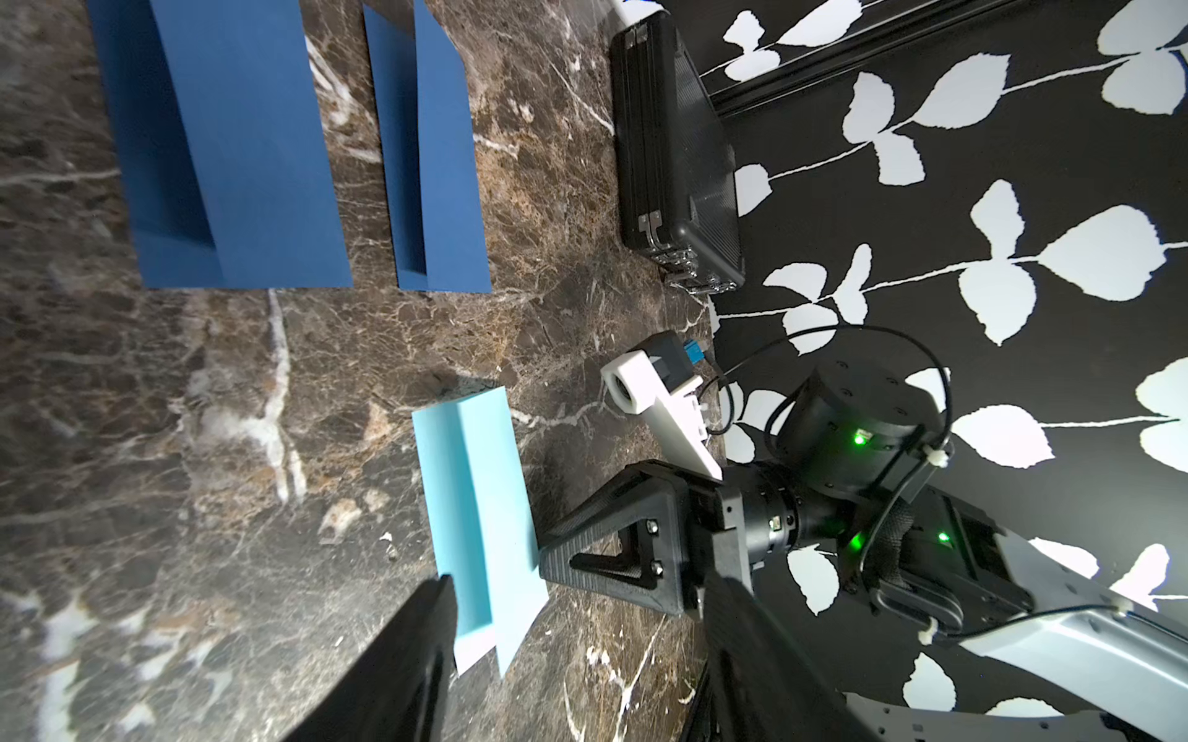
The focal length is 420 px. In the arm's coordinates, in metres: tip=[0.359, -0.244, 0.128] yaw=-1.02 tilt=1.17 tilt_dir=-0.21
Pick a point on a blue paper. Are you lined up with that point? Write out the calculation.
Blue paper: at (208, 81)
Going straight down, the gripper lands at: (324, 553)
Gap right in the picture ≈ -0.063 m
Gap up in the picture ≈ 0.133 m
Picture right, in the arm's axes = (cos(yaw), sin(yaw)) = (cos(-1.02), sin(-1.02)) = (0.523, -0.852)
Picture up, in the arm's axes = (-sin(yaw), cos(yaw)) = (0.852, 0.523)
Move = gap right × picture right + gap up × picture up = -0.063 × (0.523, -0.852) + 0.133 × (0.852, 0.523) = (0.080, 0.123) m
Goal = tip + move = (0.359, -0.244) + (0.080, 0.123) = (0.439, -0.121) m
Length of the move = √(0.080² + 0.123²) = 0.147 m
Lined up (within 0.02 m)? 0.147 ≥ 0.02, so no
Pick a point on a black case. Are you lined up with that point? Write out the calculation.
Black case: at (678, 207)
Going straight down, the gripper lands at: (324, 553)
Gap right in the picture ≈ 0.236 m
Gap up in the picture ≈ 0.245 m
Picture right, in the arm's axes = (cos(yaw), sin(yaw)) = (cos(-1.02), sin(-1.02)) = (0.523, -0.852)
Picture up, in the arm's axes = (-sin(yaw), cos(yaw)) = (0.852, 0.523)
Move = gap right × picture right + gap up × picture up = 0.236 × (0.523, -0.852) + 0.245 × (0.852, 0.523) = (0.332, -0.073) m
Goal = tip + move = (0.359, -0.244) + (0.332, -0.073) = (0.691, -0.317) m
Length of the move = √(0.332² + (-0.073)²) = 0.340 m
Lined up (within 0.02 m)? 0.340 ≥ 0.02, so no
